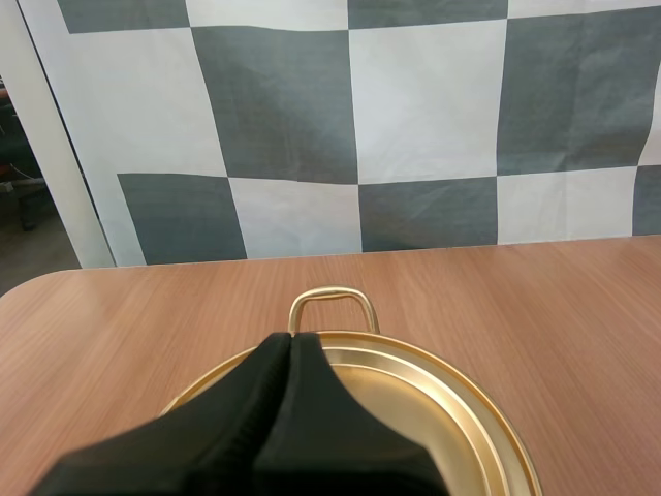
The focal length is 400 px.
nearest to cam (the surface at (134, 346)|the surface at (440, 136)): the surface at (134, 346)
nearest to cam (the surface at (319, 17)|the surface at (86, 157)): the surface at (319, 17)
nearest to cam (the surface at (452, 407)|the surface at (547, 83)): the surface at (452, 407)
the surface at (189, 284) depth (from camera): 42.6 centimetres
